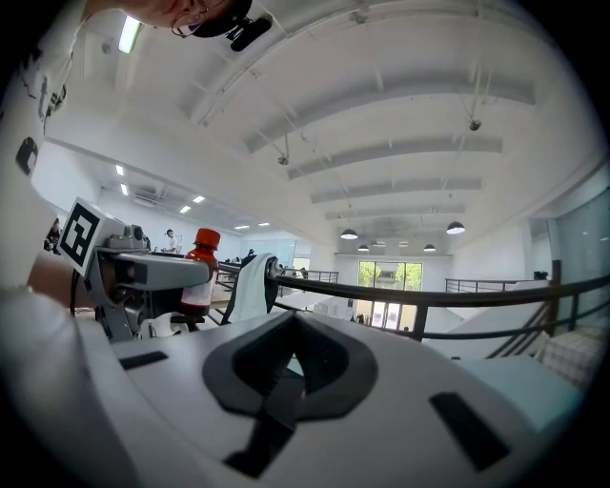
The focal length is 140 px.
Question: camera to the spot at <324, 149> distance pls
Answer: It's 297.9 cm away.

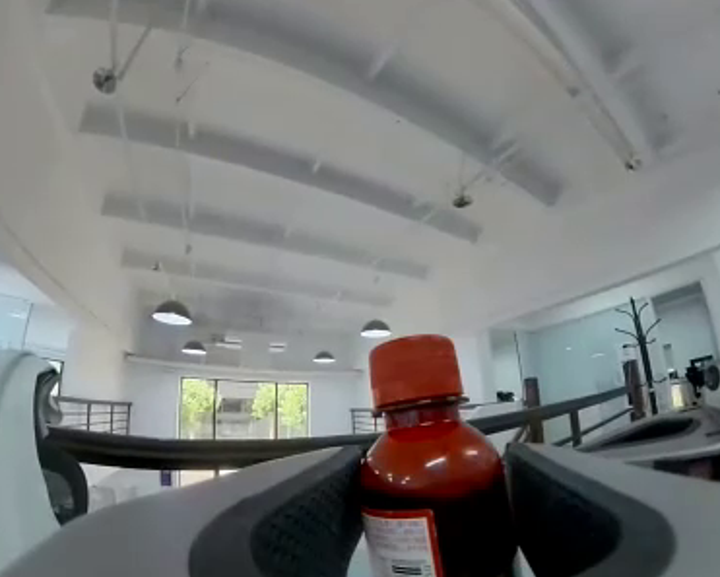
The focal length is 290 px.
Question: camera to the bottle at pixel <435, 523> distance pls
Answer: It's 8.0 cm away.

